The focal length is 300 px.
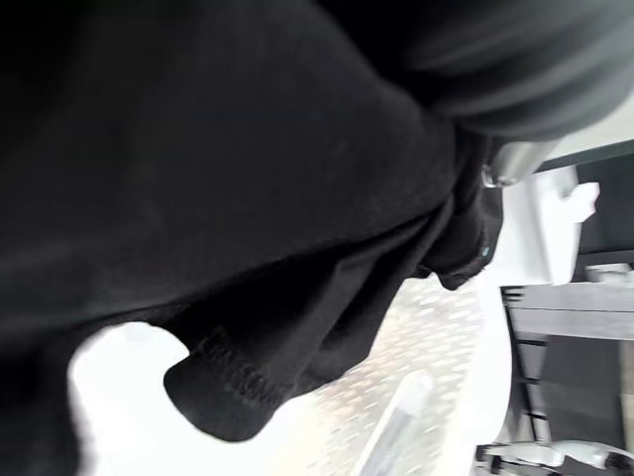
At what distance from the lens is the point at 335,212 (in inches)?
2.69

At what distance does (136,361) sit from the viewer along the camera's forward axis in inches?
3.61

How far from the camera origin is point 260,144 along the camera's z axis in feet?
0.18

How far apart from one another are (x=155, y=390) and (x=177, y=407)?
0.124ft

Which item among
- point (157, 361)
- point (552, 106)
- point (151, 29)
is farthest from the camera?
point (157, 361)

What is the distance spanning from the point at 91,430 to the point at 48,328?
44mm

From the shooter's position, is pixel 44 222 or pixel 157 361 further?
pixel 157 361

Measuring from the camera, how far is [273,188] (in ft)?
0.20

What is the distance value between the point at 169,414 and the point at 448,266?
0.11 metres

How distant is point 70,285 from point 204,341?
1.08 inches

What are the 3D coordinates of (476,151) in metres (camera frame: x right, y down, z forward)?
(0.042, -0.027, 0.084)

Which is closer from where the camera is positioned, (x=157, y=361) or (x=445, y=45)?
(x=445, y=45)

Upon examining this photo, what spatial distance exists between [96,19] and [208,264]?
0.04 m

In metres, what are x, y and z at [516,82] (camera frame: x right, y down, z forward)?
(0.040, -0.034, 0.062)

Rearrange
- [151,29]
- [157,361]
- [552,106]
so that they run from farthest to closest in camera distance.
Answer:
[157,361] > [552,106] > [151,29]

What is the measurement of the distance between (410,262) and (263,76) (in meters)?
0.06

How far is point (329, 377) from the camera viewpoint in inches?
3.45

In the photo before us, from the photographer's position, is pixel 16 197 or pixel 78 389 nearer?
pixel 16 197

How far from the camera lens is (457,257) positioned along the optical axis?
114 mm

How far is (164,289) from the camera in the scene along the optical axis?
2.45 inches

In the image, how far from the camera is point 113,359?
8.7cm

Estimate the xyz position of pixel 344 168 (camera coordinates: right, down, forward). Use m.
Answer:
(0.004, -0.017, 0.064)

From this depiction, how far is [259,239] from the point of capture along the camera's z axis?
0.212 feet
